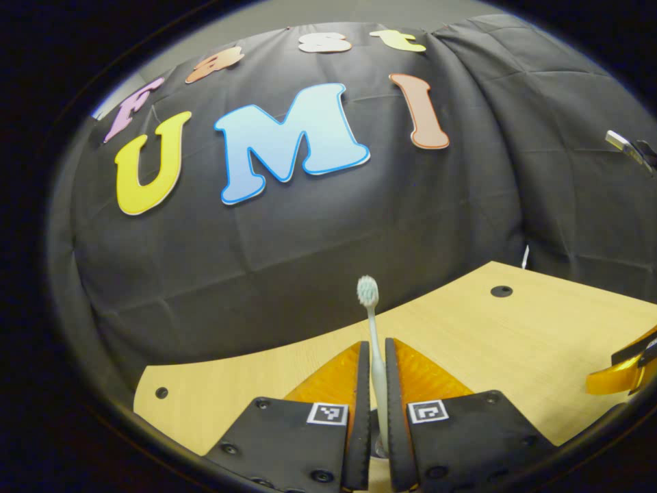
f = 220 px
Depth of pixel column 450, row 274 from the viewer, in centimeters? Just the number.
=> 50.6
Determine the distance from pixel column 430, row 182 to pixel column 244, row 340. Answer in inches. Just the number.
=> 23.4
